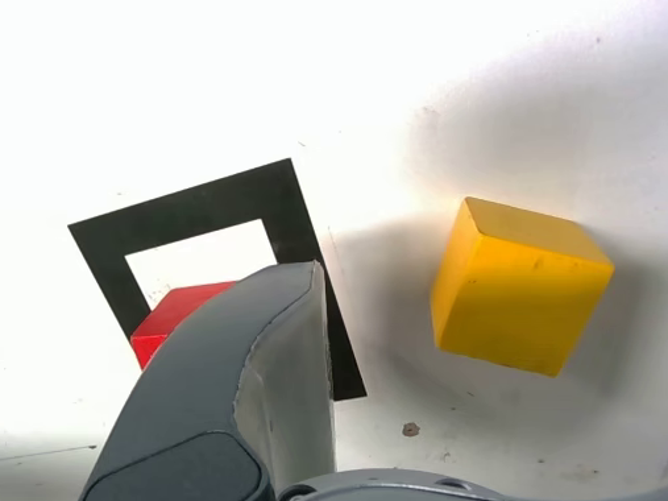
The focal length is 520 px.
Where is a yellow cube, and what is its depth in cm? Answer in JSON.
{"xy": [523, 276], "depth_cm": 14.9}
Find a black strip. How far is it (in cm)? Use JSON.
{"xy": [265, 193], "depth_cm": 19.0}
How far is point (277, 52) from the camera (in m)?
0.17
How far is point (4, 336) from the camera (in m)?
0.24
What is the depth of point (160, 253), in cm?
20.8
